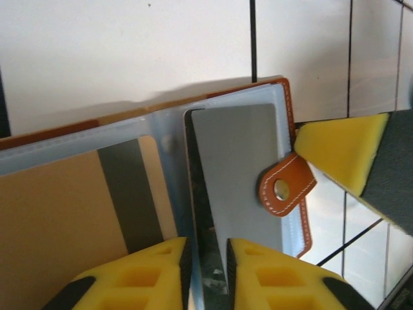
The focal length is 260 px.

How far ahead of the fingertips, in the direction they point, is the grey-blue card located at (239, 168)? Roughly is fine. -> 27 mm
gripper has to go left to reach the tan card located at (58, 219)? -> Yep
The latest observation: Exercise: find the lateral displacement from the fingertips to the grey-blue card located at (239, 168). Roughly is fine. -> 13 mm right
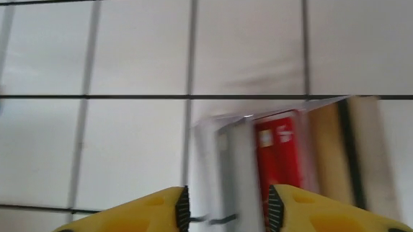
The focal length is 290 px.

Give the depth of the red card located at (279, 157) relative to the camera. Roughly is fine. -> 175 mm
